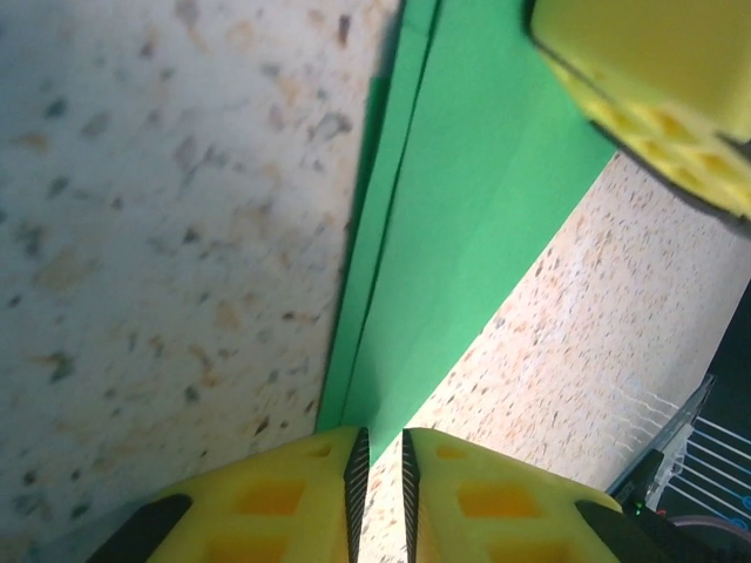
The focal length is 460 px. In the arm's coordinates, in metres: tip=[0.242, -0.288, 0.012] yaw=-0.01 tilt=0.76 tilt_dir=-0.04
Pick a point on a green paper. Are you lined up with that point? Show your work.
Green paper: at (501, 157)
Going straight down, the gripper lands at: (366, 436)
Offset right in the picture ≈ 0.035 m
Offset up in the picture ≈ 0.052 m
Picture right, in the arm's axes = (cos(yaw), sin(yaw)) = (cos(-0.01), sin(-0.01)) = (1.000, -0.010)
Picture up, in the arm's axes = (-sin(yaw), cos(yaw)) = (0.010, 1.000)
Move = offset right × picture right + offset up × picture up = 0.035 × (1.000, -0.010) + 0.052 × (0.010, 1.000) = (0.036, 0.052) m
New position = tip + move = (0.242, -0.288) + (0.036, 0.052) = (0.278, -0.236) m
Length of the move = √(0.036² + 0.052²) = 0.063 m
Lined up (within 0.02 m)? 0.063 ≥ 0.02, so no
